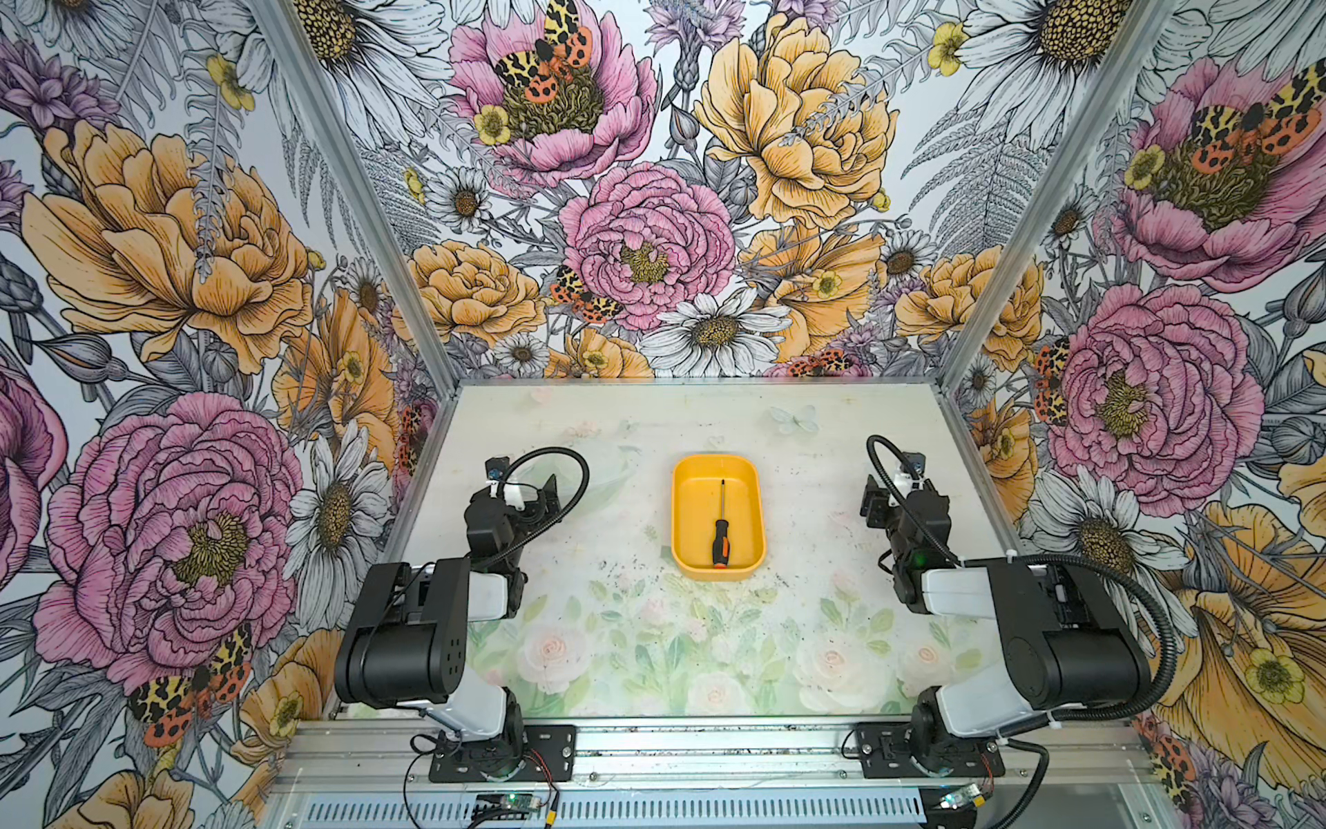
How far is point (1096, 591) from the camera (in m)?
0.495
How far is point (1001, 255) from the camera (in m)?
1.029
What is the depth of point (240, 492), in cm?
68.0
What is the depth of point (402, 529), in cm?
104.4
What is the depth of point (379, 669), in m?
0.451
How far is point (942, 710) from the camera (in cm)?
65.4
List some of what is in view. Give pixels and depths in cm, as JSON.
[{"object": "orange black handled screwdriver", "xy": [721, 546], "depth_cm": 93.1}, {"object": "yellow plastic bin", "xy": [695, 478], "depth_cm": 103.5}]
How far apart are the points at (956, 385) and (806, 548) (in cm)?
60.6
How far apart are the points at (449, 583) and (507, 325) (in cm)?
77.1
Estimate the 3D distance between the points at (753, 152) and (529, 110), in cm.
37.1
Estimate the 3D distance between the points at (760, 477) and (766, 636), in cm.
31.6
